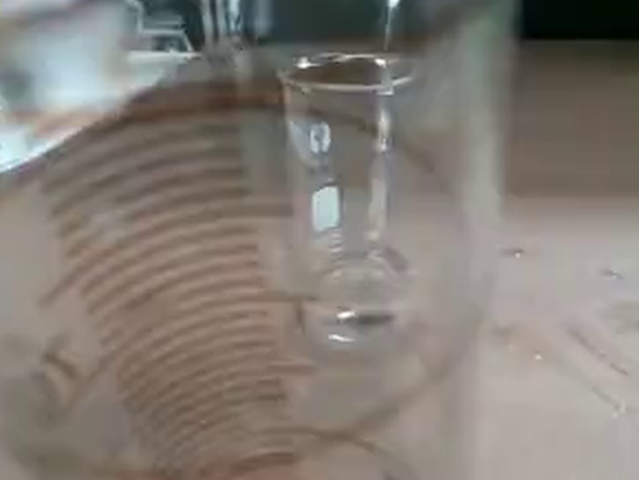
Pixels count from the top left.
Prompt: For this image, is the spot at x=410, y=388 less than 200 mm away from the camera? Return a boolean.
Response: false

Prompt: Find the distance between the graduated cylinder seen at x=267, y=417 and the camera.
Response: Its depth is about 181 mm.

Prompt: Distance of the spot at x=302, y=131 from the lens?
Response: Around 251 mm.

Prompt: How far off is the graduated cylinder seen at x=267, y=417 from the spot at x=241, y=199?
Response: Looks like 58 mm.

